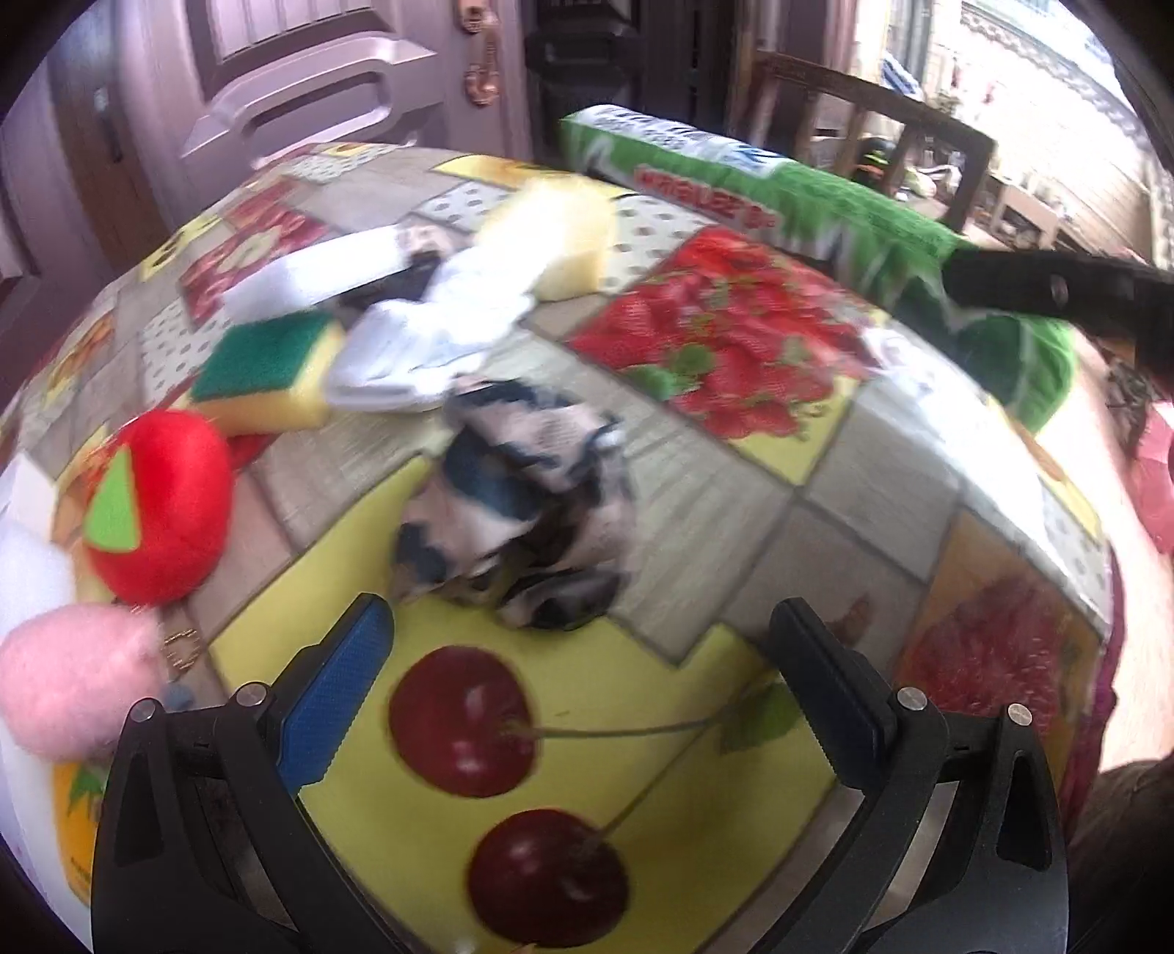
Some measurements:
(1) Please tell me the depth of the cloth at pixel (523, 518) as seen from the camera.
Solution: 9.8cm
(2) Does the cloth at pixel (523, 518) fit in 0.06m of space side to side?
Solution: yes
